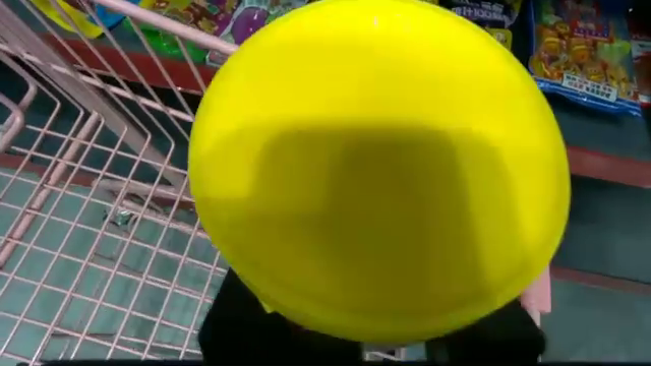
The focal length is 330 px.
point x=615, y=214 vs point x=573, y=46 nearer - point x=573, y=46
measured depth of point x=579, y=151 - 44 cm
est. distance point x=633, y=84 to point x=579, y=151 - 12 cm
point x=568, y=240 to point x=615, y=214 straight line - 20 cm
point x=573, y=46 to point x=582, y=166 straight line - 17 cm
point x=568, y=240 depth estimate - 88 cm
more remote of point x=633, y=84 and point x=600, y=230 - point x=600, y=230
